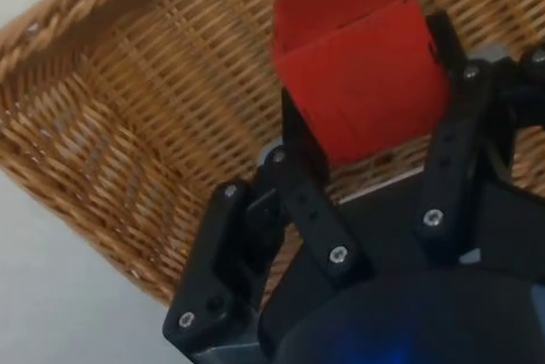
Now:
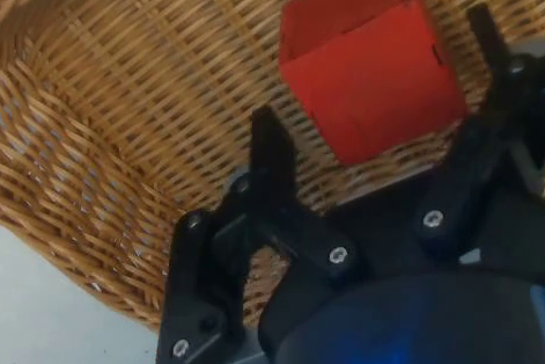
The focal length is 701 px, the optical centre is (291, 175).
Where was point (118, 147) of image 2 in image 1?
[159, 151]
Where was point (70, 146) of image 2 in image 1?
[117, 149]
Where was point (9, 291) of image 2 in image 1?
[60, 286]
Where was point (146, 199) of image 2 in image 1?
[182, 199]
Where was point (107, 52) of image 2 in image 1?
[150, 66]
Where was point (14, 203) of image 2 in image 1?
[67, 195]
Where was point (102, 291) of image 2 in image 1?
[140, 278]
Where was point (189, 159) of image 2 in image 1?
[221, 162]
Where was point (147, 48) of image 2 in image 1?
[185, 62]
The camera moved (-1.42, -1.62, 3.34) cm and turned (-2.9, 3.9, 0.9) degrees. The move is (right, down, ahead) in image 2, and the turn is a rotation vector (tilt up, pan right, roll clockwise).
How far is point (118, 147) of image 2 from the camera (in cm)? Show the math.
Match in image 1: (159, 151)
Lens distortion: small
Without the rotation = (159, 151) rotated by (2.9, -3.9, -0.9) degrees = (108, 117)
Disparity in y = 117 - 147 = -30 px
Pixels from centre = 117 - 175 = -58 px
Depth = (focal length * move down - pixels from centre * move ahead) / disparity = (701 * (-1.62) - (-58) * 3.34) / (-30) = (-1135.62 - (-193.72)) / (-30) = -941.9 / (-30) = 31.4 cm
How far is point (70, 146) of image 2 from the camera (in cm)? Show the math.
Match in image 1: (117, 149)
Lens distortion: small
Without the rotation = (117, 149) rotated by (2.9, -3.9, -0.9) degrees = (64, 116)
Disparity in y = 116 - 146 = -30 px
Pixels from centre = 116 - 175 = -59 px
Depth = (focal length * move down - pixels from centre * move ahead) / disparity = (701 * (-1.62) - (-59) * 3.34) / (-30) = (-1135.62 - (-197.06)) / (-30) = -938.56 / (-30) = 31.3 cm
